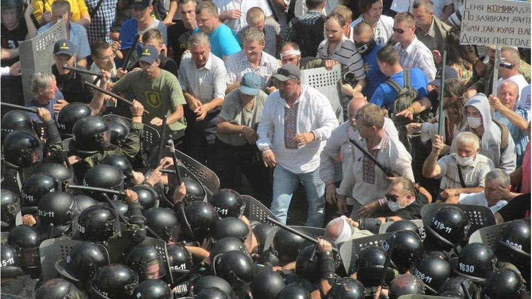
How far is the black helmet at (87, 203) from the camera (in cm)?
1906.2
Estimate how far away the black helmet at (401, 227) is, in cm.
1743.7
